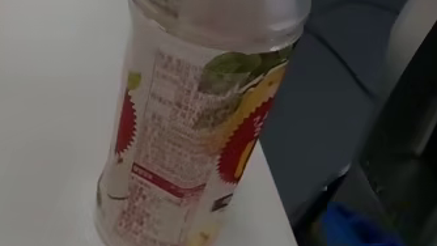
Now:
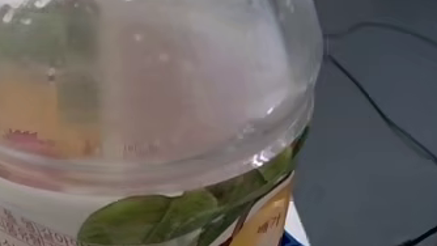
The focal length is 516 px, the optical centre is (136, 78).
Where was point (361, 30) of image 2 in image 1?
[344, 6]
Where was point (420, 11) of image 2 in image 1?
out of view
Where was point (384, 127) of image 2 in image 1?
[360, 96]
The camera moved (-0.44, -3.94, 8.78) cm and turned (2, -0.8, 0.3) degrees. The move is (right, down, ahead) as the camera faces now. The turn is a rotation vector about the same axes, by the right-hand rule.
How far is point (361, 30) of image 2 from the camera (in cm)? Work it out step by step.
Same point in image 1: (344, 6)
Lens distortion: small
Corrected for the turn = (344, 6) rotated by (-2, 0.8, -0.3) degrees = (351, 23)
Parallax in x = 351 − 361 = -10 px
Pixels from centre = 351 − 136 = 215 px
Depth = (focal length × move right − pixels from centre × move ahead) / parallax = (516 × (-0.44) − 215 × 8.78) / (-10) = (-227.04 − 1887.7) / (-10) = -2114.74 / (-10) = 211.5 cm
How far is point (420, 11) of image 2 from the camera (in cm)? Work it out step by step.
Same point in image 1: out of view, so can't triangulate
Estimated depth ≈ 231.0 cm
